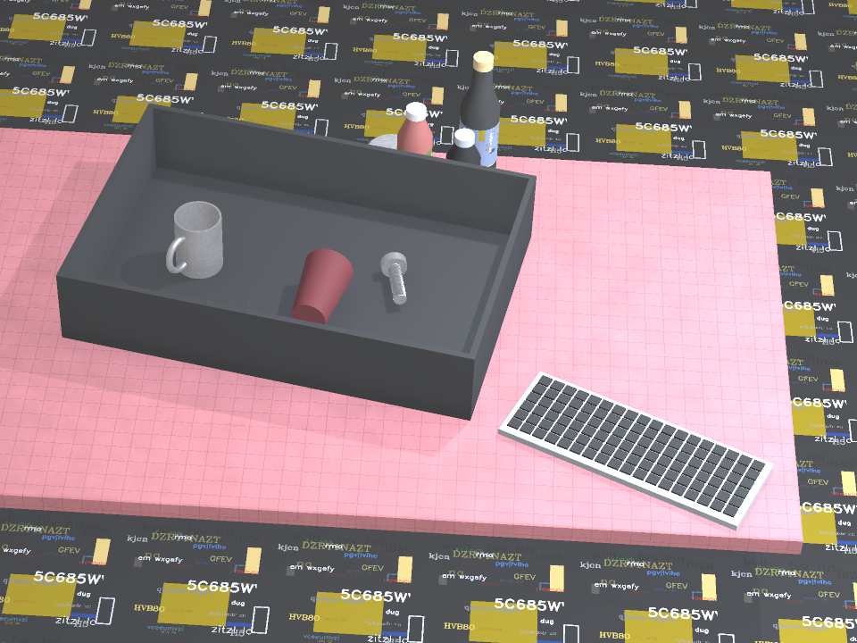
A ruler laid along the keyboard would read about 0.36m.
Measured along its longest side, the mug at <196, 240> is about 0.11m.
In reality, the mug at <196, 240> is 0.07m wide.
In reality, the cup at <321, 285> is 0.06m wide.
